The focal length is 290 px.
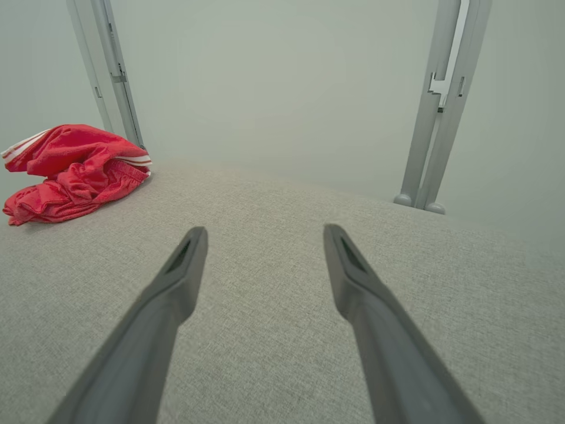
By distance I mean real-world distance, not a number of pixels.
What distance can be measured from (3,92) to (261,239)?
948 millimetres

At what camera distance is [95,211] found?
1.322 ft

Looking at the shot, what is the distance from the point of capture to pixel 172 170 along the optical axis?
21.51 inches

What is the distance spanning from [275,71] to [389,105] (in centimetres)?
29.5

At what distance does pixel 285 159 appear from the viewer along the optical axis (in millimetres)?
846

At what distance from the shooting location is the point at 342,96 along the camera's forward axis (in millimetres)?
695

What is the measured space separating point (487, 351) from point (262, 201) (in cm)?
28.8

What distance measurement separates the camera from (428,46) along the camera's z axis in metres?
0.58

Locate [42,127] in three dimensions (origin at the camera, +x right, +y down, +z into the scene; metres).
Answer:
(-0.758, -0.268, 0.834)

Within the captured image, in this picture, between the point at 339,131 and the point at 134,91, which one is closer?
the point at 339,131

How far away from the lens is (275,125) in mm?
812

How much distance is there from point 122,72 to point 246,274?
3.577 feet

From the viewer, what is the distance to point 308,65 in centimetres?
70.0

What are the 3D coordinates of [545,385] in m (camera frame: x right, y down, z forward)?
(0.170, 0.112, 0.195)

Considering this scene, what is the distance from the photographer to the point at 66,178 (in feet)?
1.24

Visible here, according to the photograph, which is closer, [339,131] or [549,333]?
[549,333]

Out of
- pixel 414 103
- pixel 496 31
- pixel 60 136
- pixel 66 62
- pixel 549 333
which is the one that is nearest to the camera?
pixel 549 333

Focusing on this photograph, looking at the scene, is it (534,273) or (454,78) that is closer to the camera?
(534,273)

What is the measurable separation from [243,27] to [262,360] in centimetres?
78.6

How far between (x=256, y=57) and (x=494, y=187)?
2.044ft

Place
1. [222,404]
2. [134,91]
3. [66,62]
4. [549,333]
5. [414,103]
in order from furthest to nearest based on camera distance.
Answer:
[134,91] > [66,62] > [414,103] > [549,333] > [222,404]

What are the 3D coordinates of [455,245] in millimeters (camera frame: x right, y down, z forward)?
(187, 36, 332)

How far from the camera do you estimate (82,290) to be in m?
0.27
